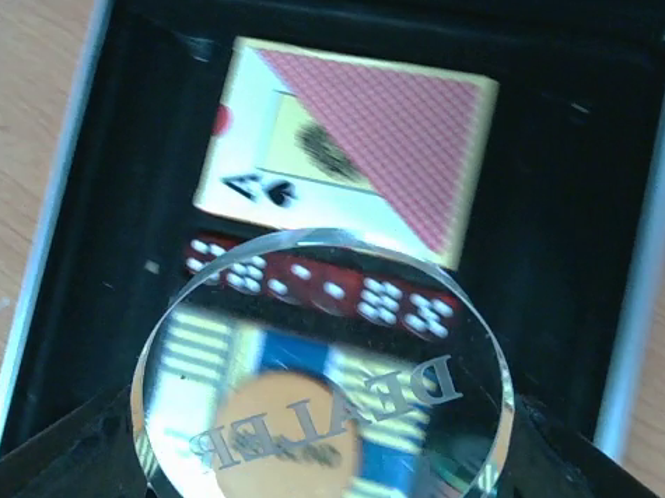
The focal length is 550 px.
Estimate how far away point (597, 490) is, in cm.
6.1
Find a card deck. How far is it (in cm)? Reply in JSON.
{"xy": [328, 139], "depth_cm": 18.6}
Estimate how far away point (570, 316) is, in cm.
17.3
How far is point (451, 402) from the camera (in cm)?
9.1
